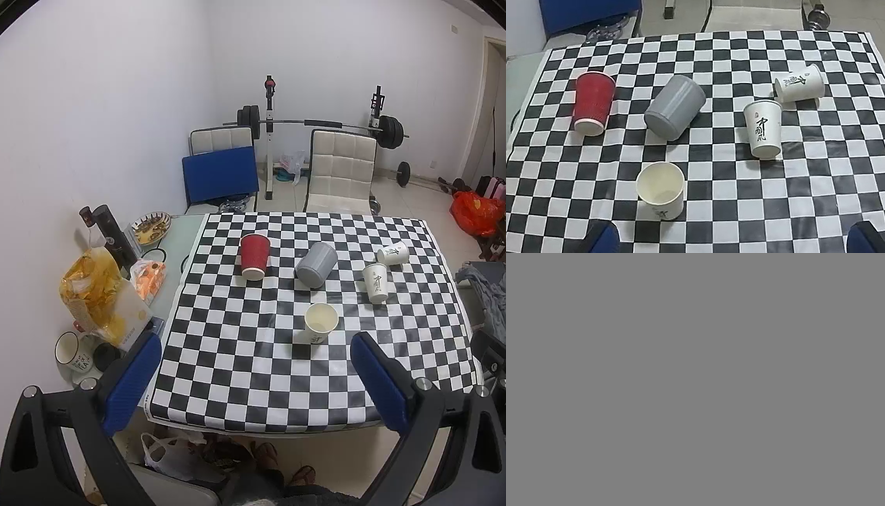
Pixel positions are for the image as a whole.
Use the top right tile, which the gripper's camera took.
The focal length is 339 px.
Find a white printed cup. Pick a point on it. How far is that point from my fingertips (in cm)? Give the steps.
Where the fingertips would meet: pixel (734, 227), depth ≈ 12.9 cm
White printed cup: pixel (764, 128), depth ≈ 59.9 cm
Ahead = object depth - fingertip depth = 59.9 - 12.9 = 47.0 cm
Right of the fingertips ≈ 5.6 cm
Down from the fingertips ≈ -4.7 cm
Total distance = √(ahead² + right² + down²) = √(47.0² + 5.6² + (-4.7)²) = 47.6 cm
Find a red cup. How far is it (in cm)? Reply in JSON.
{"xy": [593, 104], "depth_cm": 62.6}
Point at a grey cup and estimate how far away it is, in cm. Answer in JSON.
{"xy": [675, 108], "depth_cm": 60.9}
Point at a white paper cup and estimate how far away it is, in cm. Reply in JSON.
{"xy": [660, 190], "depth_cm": 50.3}
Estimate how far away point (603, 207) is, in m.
0.57
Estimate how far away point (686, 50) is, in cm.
81.3
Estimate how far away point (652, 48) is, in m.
0.82
